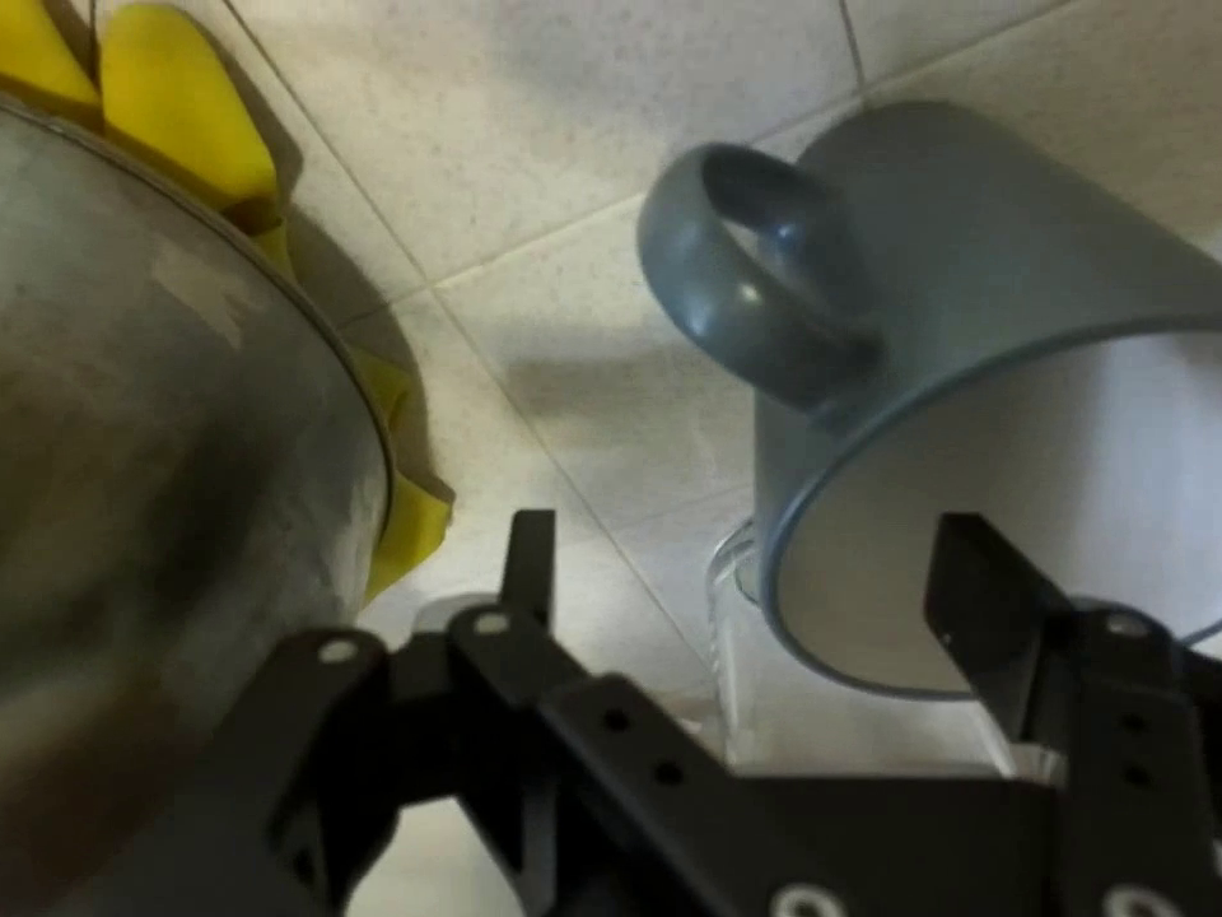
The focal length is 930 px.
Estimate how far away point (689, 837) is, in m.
0.076
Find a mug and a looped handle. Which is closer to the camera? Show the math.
Mug: at (1147, 418), depth: about 17.5 cm
Looped handle: at (779, 339), depth: about 13.3 cm
Depths: 13.3 < 17.5
Closer: looped handle
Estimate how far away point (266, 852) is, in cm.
8.3
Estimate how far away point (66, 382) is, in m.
0.153
